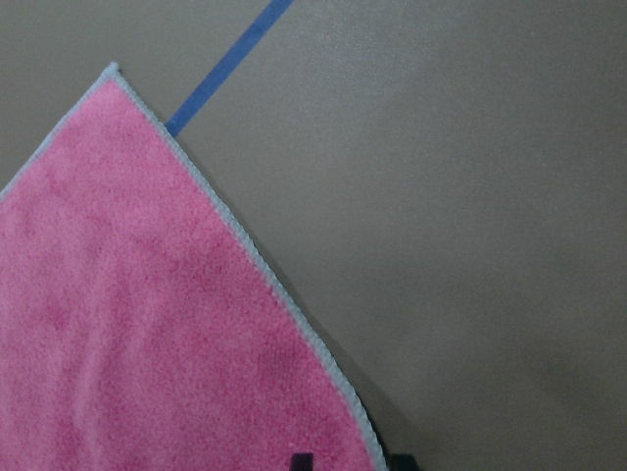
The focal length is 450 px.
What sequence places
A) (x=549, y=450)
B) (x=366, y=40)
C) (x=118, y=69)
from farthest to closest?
1. (x=118, y=69)
2. (x=366, y=40)
3. (x=549, y=450)

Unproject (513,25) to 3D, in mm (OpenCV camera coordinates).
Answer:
(77, -80, 173)

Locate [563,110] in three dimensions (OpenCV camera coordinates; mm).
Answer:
(90, -44, 161)

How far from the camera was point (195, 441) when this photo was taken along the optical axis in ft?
0.611

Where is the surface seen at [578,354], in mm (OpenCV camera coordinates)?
(86, 39, 147)

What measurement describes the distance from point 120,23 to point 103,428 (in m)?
0.212

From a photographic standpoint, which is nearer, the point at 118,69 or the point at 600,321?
the point at 600,321

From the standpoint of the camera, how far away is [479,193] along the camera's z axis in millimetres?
167

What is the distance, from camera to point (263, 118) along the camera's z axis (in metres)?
0.207

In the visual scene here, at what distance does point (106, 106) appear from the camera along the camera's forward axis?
242 millimetres

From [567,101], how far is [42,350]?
0.851ft

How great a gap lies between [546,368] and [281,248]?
0.107m

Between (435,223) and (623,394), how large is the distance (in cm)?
8.0

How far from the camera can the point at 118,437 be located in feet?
0.656

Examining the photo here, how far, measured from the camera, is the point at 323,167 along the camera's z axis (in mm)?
192

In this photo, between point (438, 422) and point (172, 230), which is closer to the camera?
point (438, 422)

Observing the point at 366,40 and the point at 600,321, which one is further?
the point at 366,40

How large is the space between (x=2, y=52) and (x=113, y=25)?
0.093 meters

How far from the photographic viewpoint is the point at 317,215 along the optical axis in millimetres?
189

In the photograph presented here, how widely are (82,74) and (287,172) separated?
14.9 cm

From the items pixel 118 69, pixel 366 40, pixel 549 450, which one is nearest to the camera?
pixel 549 450

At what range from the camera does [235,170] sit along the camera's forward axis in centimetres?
20.8

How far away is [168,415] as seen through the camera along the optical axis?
7.59 inches
